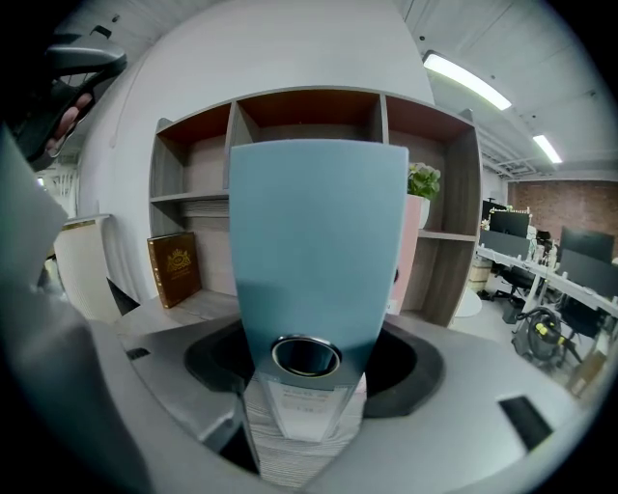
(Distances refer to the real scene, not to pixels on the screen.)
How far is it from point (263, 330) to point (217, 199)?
41.1 centimetres

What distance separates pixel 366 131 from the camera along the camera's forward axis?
304 millimetres

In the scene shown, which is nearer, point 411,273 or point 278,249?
point 278,249

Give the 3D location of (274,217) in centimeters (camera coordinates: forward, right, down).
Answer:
(5.7, -1.5, -1.0)

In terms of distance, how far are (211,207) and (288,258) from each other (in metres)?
0.46

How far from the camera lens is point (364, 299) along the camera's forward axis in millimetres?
62

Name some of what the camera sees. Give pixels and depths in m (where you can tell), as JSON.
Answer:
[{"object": "small green plant", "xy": [423, 179], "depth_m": 0.240}, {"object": "tall light-blue binder", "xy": [320, 252], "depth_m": 0.058}, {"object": "brown book", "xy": [174, 268]}]

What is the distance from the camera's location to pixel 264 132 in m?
0.34

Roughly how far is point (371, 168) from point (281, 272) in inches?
2.20

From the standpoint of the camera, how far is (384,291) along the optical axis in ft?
0.20

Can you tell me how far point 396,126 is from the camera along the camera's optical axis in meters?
0.29

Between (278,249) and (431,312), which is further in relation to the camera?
(431,312)

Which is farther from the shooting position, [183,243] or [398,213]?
[183,243]

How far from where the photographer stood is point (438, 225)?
350 millimetres

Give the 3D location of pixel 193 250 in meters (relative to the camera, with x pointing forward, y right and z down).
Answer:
(0.425, -0.418, 0.031)

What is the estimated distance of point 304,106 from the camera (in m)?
0.26

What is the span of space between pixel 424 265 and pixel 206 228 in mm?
707

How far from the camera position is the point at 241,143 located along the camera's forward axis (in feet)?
0.91
